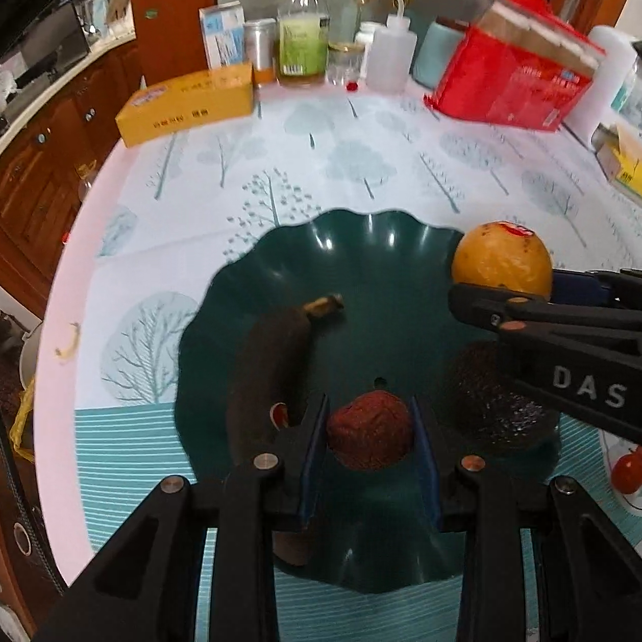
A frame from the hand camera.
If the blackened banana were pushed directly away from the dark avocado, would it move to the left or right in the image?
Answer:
Left.
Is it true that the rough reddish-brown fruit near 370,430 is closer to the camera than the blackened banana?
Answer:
Yes.
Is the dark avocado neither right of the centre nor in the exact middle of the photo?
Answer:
No.
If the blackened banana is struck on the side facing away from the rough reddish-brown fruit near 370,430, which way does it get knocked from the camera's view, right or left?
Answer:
Right.
